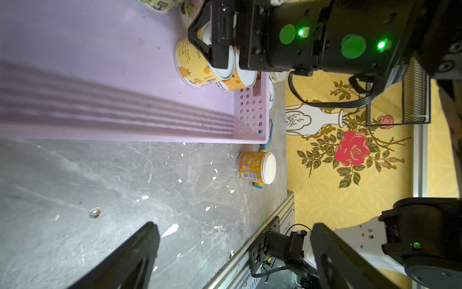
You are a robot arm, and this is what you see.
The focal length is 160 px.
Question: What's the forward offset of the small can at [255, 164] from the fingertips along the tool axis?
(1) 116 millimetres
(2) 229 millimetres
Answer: 2

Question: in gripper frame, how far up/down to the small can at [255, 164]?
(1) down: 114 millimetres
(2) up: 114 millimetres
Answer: 1

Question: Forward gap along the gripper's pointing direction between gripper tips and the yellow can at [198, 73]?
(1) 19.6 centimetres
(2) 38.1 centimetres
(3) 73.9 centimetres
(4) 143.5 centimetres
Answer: 1

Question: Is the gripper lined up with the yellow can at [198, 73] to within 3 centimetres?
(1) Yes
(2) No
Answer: 2

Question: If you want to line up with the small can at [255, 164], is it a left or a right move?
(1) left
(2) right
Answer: 2

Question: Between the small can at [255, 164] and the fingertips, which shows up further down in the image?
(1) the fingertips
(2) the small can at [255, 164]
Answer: 1

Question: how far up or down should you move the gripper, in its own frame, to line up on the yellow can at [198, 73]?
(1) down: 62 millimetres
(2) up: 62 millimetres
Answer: 2

